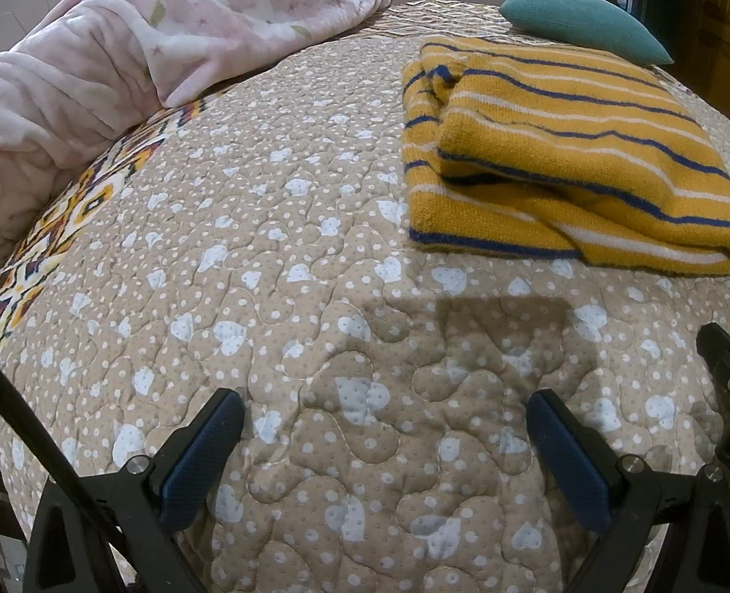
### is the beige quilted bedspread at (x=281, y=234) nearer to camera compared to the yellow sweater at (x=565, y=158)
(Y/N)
N

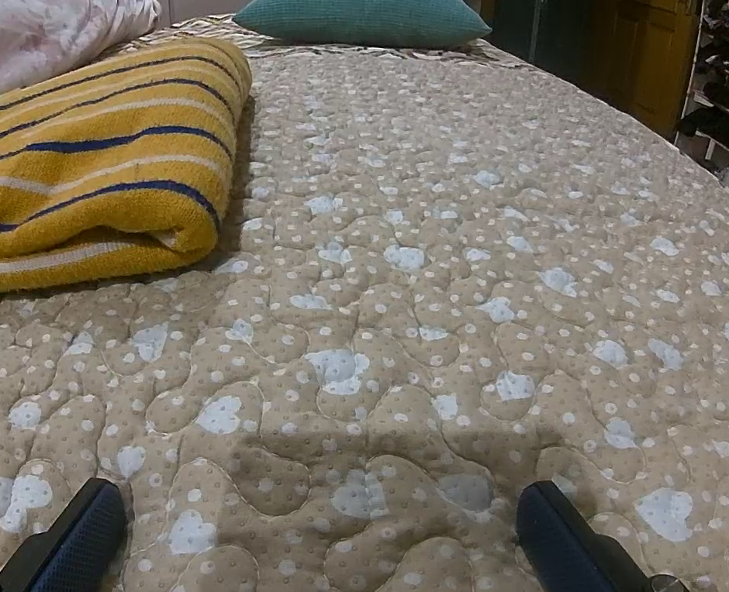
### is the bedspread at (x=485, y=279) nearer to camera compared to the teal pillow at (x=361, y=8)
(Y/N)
Y

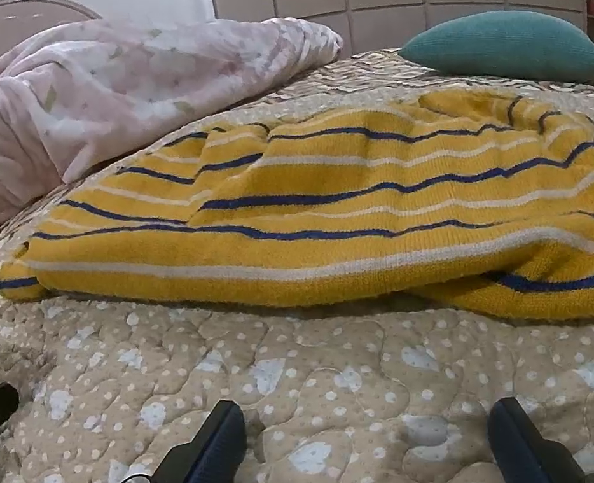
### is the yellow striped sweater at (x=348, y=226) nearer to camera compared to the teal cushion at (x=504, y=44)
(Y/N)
Y

